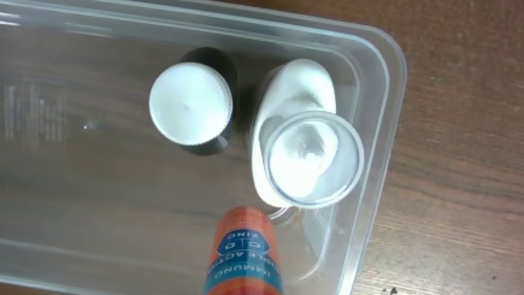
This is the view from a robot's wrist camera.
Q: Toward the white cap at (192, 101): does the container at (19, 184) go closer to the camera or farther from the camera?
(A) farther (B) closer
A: (B) closer
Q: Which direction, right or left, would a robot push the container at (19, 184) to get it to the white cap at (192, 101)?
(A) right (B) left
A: (A) right
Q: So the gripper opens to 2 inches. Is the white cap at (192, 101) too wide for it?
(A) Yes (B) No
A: (B) No
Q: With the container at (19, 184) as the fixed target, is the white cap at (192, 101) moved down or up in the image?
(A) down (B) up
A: (A) down
